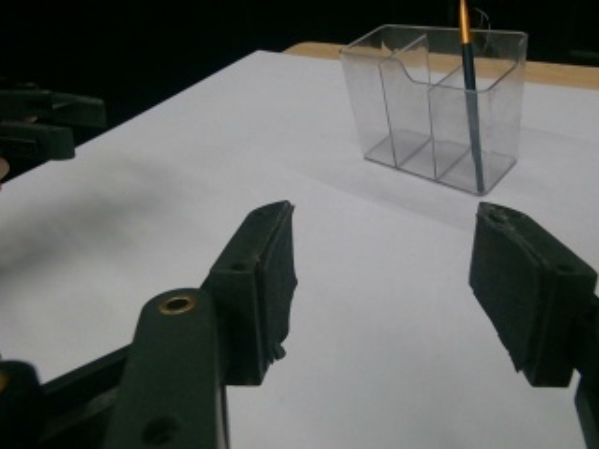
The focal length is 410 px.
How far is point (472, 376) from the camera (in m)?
0.211
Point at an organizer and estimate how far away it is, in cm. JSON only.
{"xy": [410, 98], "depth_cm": 29.5}
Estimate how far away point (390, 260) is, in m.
0.283
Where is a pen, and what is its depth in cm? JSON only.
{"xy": [468, 70], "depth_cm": 29.4}
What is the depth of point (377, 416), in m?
0.208
